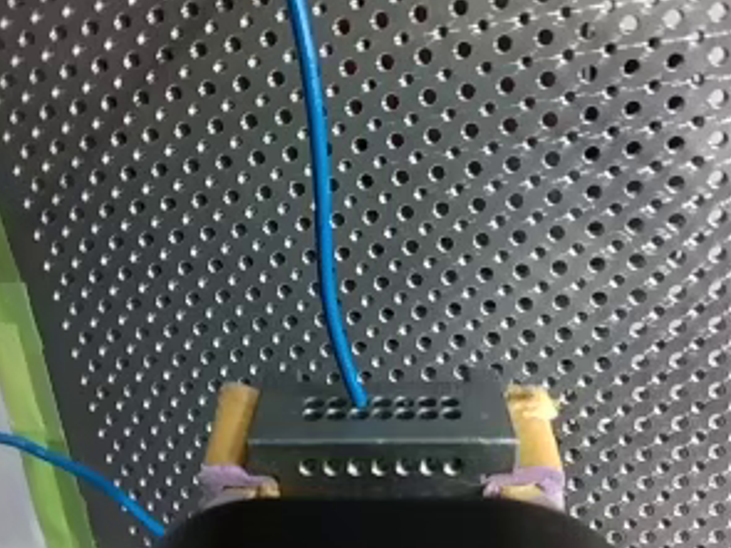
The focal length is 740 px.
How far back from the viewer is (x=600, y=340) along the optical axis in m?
0.417

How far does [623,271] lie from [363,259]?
5.65 inches

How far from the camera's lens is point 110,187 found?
0.446m

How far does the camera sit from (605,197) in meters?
0.391

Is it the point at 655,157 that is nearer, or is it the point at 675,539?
the point at 655,157

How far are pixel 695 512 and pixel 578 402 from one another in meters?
0.099

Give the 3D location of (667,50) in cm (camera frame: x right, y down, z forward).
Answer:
(14.5, -10.7, 36.3)

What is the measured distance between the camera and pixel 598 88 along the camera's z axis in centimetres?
37.5

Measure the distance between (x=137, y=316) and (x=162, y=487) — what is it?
0.422 ft

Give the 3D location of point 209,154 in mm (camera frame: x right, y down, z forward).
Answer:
(-88, -67, 427)

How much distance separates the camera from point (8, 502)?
1.815 feet

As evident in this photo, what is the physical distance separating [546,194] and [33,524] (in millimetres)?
440

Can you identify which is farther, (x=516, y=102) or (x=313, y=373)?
(x=313, y=373)

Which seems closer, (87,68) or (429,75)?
(429,75)

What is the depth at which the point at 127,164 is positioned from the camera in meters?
0.439

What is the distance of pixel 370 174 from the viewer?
413 mm

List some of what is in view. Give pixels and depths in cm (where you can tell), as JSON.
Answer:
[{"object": "blue cable", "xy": [318, 197]}, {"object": "dark perforated connector", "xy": [380, 437], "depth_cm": 10.5}]

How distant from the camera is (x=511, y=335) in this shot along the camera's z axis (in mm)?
427
